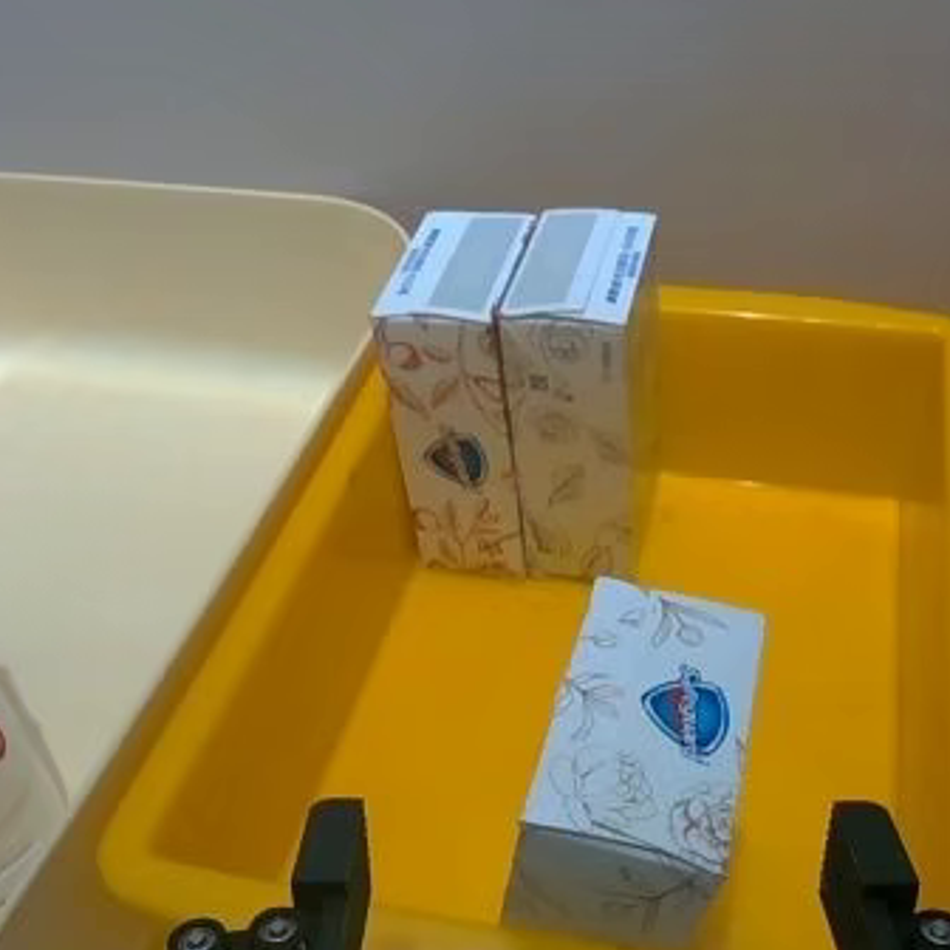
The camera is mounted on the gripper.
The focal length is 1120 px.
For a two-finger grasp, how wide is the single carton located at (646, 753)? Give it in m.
0.035 m
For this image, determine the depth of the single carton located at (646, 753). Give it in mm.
194 mm
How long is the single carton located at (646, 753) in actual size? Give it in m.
0.067 m
